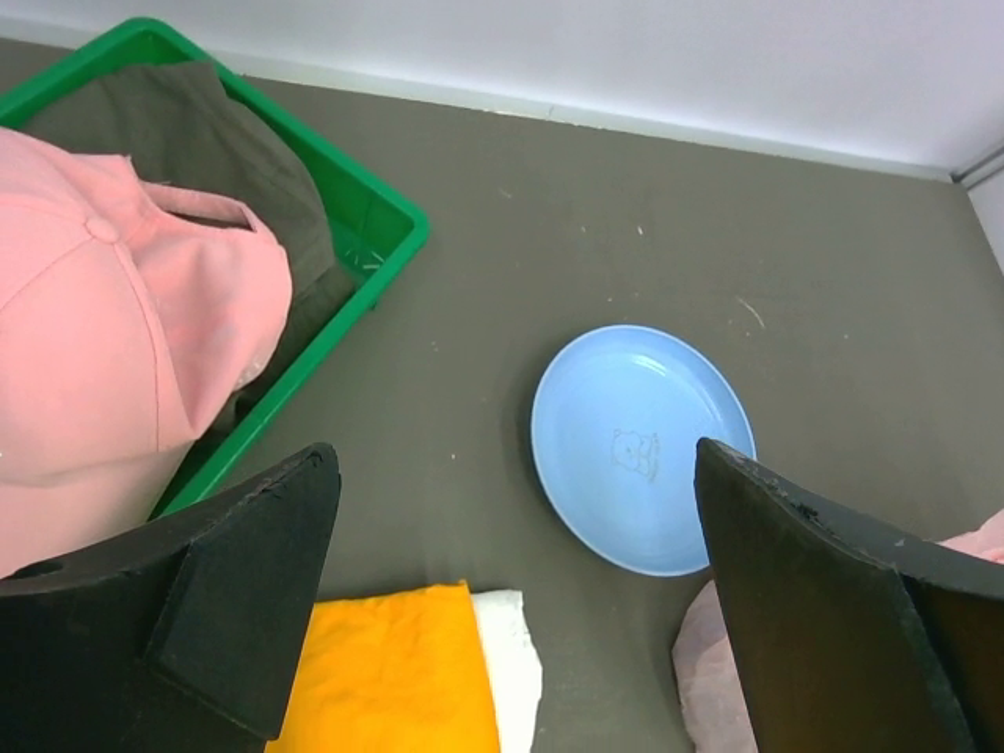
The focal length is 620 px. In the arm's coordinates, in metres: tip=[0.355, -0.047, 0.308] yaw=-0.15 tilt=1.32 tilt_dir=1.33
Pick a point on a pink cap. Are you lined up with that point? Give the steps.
Pink cap: pixel (110, 363)
Going straight down, the gripper lands at: (369, 581)
Gap right in the image ≈ -0.141 m
Gap up in the image ≈ 0.076 m
Image right, in the arm's axes = (cos(yaw), sin(yaw)) = (cos(-0.15), sin(-0.15)) = (0.989, -0.149)
Image up, in the arm's axes = (-sin(yaw), cos(yaw)) = (0.149, 0.989)
Move = gap right · image right + gap up · image up = -0.141 · (0.989, -0.149) + 0.076 · (0.149, 0.989) = (-0.128, 0.096) m
Goal = tip + move = (0.355, -0.047) + (-0.128, 0.096) = (0.227, 0.049) m
Length of the move = √((-0.128)² + 0.096²) = 0.160 m
Lined up (within 0.02 m)? 0.160 ≥ 0.02, so no
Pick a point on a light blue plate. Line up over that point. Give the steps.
Light blue plate: pixel (643, 447)
Going straight down, the gripper lands at: (369, 581)
Gap right in the image ≈ 0.210 m
Gap up in the image ≈ 0.113 m
Image right, in the arm's axes = (cos(yaw), sin(yaw)) = (cos(-0.15), sin(-0.15)) = (0.989, -0.149)
Image up, in the arm's axes = (-sin(yaw), cos(yaw)) = (0.149, 0.989)
Move = gap right · image right + gap up · image up = 0.210 · (0.989, -0.149) + 0.113 · (0.149, 0.989) = (0.225, 0.080) m
Goal = tip + move = (0.355, -0.047) + (0.225, 0.080) = (0.580, 0.033) m
Length of the move = √(0.225² + 0.080²) = 0.239 m
Lined up before moving (within 0.02 m)? 0.239 ≥ 0.02, so no
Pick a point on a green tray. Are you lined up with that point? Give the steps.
Green tray: pixel (378, 236)
Going straight down, the gripper lands at: (369, 581)
Gap right in the image ≈ -0.022 m
Gap up in the image ≈ 0.244 m
Image right, in the arm's axes = (cos(yaw), sin(yaw)) = (cos(-0.15), sin(-0.15)) = (0.989, -0.149)
Image up, in the arm's axes = (-sin(yaw), cos(yaw)) = (0.149, 0.989)
Move = gap right · image right + gap up · image up = -0.022 · (0.989, -0.149) + 0.244 · (0.149, 0.989) = (0.015, 0.245) m
Goal = tip + move = (0.355, -0.047) + (0.015, 0.245) = (0.370, 0.198) m
Length of the move = √(0.015² + 0.245²) = 0.245 m
Lined up (within 0.02 m)? 0.245 ≥ 0.02, so no
